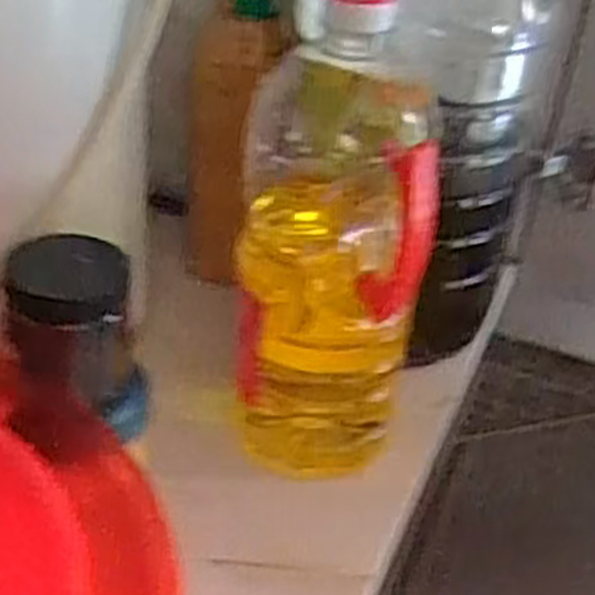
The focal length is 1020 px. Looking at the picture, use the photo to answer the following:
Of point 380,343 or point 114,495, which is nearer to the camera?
point 114,495

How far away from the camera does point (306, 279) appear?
1.793 feet

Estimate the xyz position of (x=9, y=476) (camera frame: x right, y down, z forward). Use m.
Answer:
(-0.131, 0.082, 0.461)

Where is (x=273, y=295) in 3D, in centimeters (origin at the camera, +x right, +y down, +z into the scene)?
(-1.3, -0.1, 54.3)

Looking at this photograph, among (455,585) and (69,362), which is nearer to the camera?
(69,362)

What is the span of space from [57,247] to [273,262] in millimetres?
112

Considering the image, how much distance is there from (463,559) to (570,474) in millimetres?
123

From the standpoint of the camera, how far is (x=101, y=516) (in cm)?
44.8

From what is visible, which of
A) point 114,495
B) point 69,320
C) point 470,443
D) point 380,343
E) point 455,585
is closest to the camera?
point 114,495

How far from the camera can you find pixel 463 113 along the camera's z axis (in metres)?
0.580

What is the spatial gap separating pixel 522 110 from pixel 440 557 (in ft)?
1.027

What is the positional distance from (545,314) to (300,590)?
0.381m

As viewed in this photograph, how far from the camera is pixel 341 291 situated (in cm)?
54.9

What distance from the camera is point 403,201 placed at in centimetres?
51.8

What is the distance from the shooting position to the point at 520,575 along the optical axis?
715 mm

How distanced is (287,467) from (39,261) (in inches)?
7.73

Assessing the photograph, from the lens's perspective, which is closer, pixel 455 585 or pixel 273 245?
pixel 273 245

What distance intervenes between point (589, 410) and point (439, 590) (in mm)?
215

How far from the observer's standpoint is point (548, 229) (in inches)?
31.02

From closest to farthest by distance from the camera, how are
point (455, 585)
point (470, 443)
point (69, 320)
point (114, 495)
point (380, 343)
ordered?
1. point (114, 495)
2. point (69, 320)
3. point (380, 343)
4. point (455, 585)
5. point (470, 443)

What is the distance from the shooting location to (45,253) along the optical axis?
1.695ft

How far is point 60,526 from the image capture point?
0.453m

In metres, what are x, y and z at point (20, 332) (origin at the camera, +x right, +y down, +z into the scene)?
(-0.137, 0.017, 0.503)
